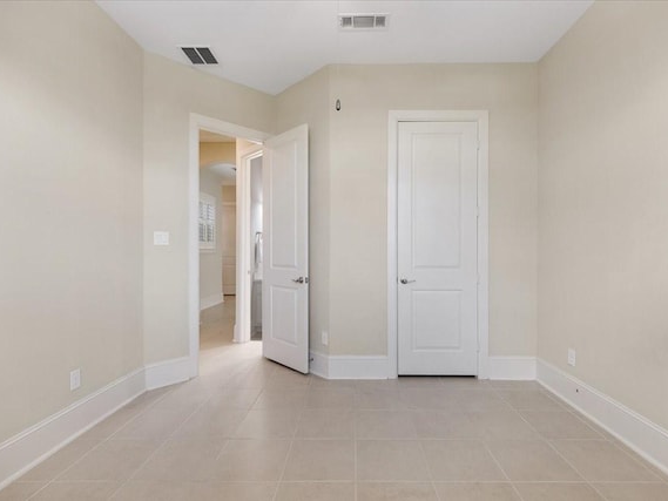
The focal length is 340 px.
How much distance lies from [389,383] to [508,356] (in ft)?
3.68

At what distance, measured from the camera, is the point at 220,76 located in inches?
133

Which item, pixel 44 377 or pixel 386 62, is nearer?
pixel 44 377

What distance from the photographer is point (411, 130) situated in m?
3.14

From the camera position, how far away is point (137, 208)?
2873 millimetres

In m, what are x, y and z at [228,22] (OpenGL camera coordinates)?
(-0.79, 1.71, -2.59)

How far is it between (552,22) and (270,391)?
3.64m

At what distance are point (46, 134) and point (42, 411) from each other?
1.61m

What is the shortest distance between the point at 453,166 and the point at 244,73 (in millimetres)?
2171

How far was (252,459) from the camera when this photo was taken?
193 cm

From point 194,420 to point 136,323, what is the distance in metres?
0.99

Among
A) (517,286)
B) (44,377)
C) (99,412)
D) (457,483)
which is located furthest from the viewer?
(517,286)

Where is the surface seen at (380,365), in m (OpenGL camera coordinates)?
(0.43, -1.05, -3.13)

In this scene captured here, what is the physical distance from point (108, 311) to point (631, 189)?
3.60 metres

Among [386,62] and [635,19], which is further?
[386,62]

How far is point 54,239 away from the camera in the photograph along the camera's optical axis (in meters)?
2.10

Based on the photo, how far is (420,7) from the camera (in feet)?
7.88

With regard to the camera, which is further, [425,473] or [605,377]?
[605,377]

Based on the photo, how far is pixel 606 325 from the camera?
7.37 ft

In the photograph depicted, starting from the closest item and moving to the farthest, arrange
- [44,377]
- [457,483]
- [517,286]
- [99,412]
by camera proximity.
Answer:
[457,483] → [44,377] → [99,412] → [517,286]

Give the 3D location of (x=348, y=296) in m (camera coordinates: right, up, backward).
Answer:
(0.13, -0.42, -3.17)

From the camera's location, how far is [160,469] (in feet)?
6.08

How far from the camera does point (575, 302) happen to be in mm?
2538
